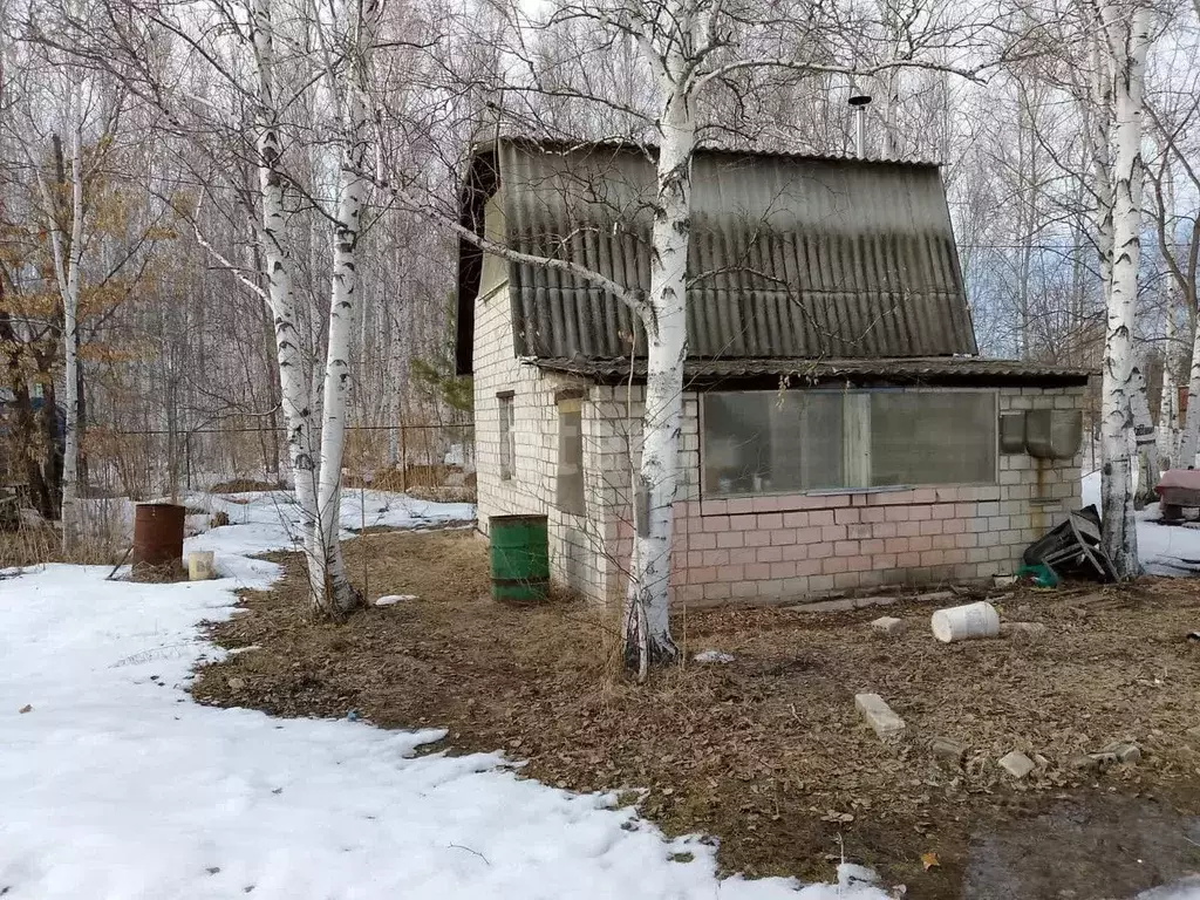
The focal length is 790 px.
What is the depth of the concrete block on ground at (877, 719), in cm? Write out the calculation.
Edge pixels: (856, 694), (897, 736)
Actual span ≈ 32.1 cm
Apparent span = √((897 - 856)² + (736 - 694)²) = 59 px
Distance from the camera = focal length × actual span / apparent span = 790 × 32.1 / 59 = 429.8 cm
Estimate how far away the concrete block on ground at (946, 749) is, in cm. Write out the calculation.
Edge pixels: (931, 744), (964, 756)
Actual span ≈ 17.8 cm
Apparent span = √((964 - 931)² + (756 - 744)²) = 35 px
Distance from the camera = focal length × actual span / apparent span = 790 × 17.8 / 35 = 401.8 cm
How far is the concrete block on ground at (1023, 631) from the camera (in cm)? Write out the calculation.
Edge pixels: (1000, 629), (1046, 631)
Actual span ≈ 35.8 cm
Apparent span = √((1046 - 1000)² + (631 - 629)²) = 46 px
Distance from the camera = focal length × actual span / apparent span = 790 × 35.8 / 46 = 614.8 cm
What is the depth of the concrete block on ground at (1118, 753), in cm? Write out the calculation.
Edge pixels: (1088, 755), (1141, 752)
Actual span ≈ 26.3 cm
Apparent span = √((1141 - 1088)² + (755 - 752)²) = 53 px
Distance from the camera = focal length × actual span / apparent span = 790 × 26.3 / 53 = 392.0 cm
